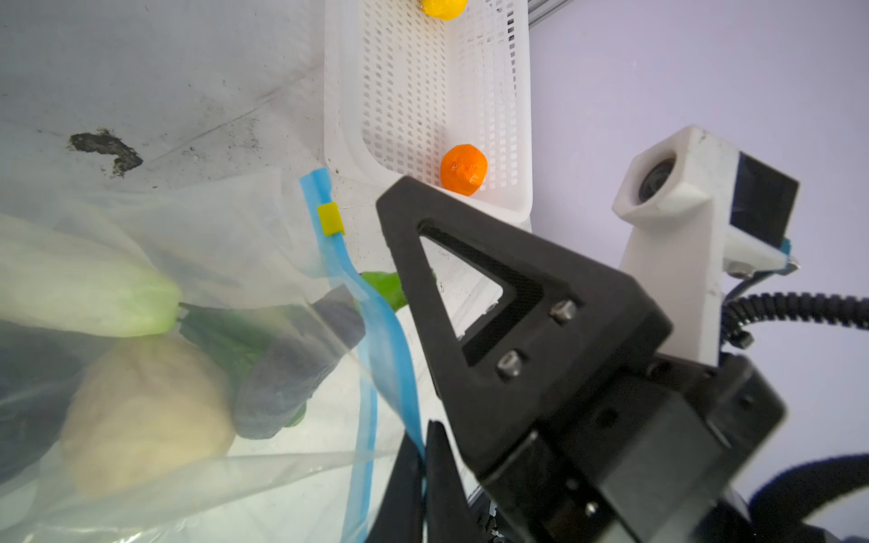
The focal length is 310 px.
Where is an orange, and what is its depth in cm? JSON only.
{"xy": [463, 164], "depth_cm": 37.9}
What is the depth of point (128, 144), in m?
0.201
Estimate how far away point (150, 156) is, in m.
0.208
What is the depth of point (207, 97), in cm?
23.3
